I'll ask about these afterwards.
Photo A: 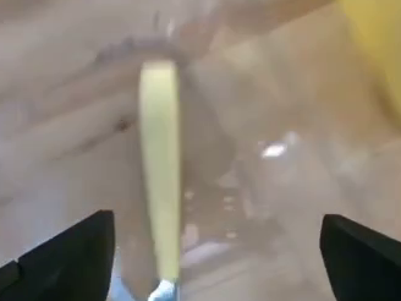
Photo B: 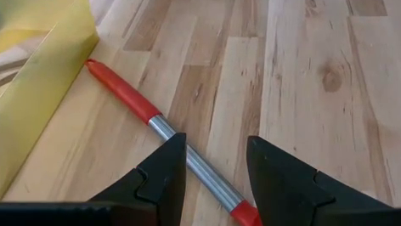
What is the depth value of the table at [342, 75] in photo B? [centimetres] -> The distance between the lens and the table at [342, 75] in photo B is 28 cm.
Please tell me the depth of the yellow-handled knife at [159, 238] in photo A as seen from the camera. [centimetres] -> In camera coordinates, the yellow-handled knife at [159, 238] in photo A has a depth of 21 cm.
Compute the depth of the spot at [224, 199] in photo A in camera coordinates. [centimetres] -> The distance from the camera to the spot at [224, 199] in photo A is 22 cm.
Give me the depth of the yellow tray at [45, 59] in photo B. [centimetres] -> The camera sees the yellow tray at [45, 59] in photo B at a depth of 26 cm.
